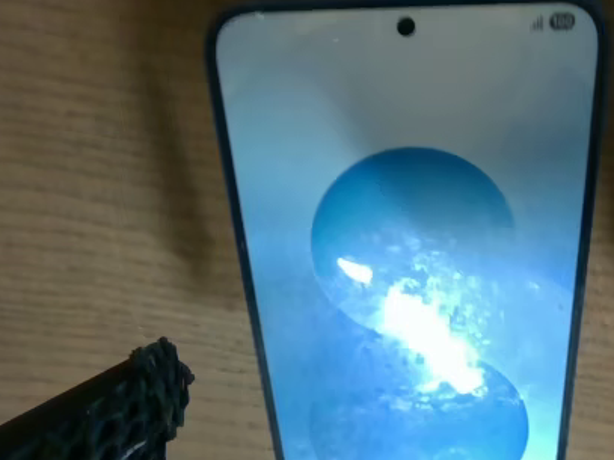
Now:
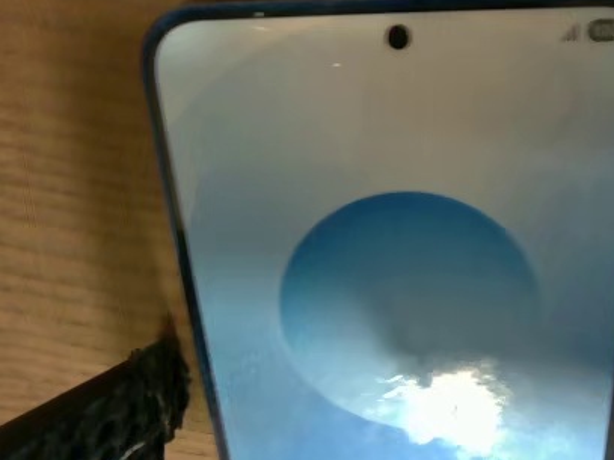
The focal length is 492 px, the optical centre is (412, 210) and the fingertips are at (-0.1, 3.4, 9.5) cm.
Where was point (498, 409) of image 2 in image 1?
[483, 321]
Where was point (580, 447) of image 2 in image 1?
[547, 348]
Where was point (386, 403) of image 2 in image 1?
[395, 316]
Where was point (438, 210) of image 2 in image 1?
[436, 160]
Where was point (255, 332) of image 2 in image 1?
[291, 262]
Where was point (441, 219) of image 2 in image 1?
[438, 167]
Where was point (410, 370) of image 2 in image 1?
[414, 290]
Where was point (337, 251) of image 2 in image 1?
[356, 195]
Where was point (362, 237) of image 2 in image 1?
[376, 182]
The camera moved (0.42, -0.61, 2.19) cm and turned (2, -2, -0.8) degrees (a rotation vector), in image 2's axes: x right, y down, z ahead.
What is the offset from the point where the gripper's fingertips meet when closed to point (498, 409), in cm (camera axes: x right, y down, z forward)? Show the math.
Match in image 1: (483, 321)
Lens distortion: small
With the camera's turn undone = (483, 321) rotated by (-2, 2, 0.8) degrees = (500, 341)
Shift in y = 341 - 409 = -68 px
Pixels from centre = 341 - 210 = 131 px
Depth = (focal length · move down - pixels from centre · move ahead) / shift = (492 · (-0.61) - 131 · 2.19) / (-68) = (-300.12 - 286.89) / (-68) = -587.01 / (-68) = 8.6 cm
Right of the camera = (x - centre x) · depth / focal length = (498 - 412) · 8.6 / 492 = 1.5 cm
Down from the camera = (y - centre y) · depth / focal length = (409 - 210) · 8.6 / 492 = 3.5 cm
Offset = (right, down, depth) - fingertips = (1.5, 3.5, 8.6) - (-0.1, 3.4, 9.5) = (1.6, 0.1, -0.9) cm
Is that point where the fingertips would close? yes
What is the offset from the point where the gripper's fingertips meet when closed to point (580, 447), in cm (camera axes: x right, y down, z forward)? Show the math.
Match in image 1: (547, 348)
Lens distortion: small
With the camera's turn undone = (547, 348) rotated by (-2, 2, 0.8) degrees = (565, 370)
Shift in y = 370 - 447 = -77 px
Pixels from centre = 370 - 210 = 160 px
Depth = (focal length · move down - pixels from centre · move ahead) / shift = (492 · (-0.61) - 160 · 2.19) / (-77) = (-300.12 - 350.4) / (-77) = -650.52 / (-77) = 8.4 cm
Right of the camera = (x - centre x) · depth / focal length = (580 - 412) · 8.4 / 492 = 2.9 cm
Down from the camera = (y - centre y) · depth / focal length = (447 - 210) · 8.4 / 492 = 4.0 cm
Offset = (right, down, depth) - fingertips = (2.9, 4.0, 8.4) - (-0.1, 3.4, 9.5) = (3.0, 0.6, -1.1) cm
Is that point where the fingertips would close? maybe
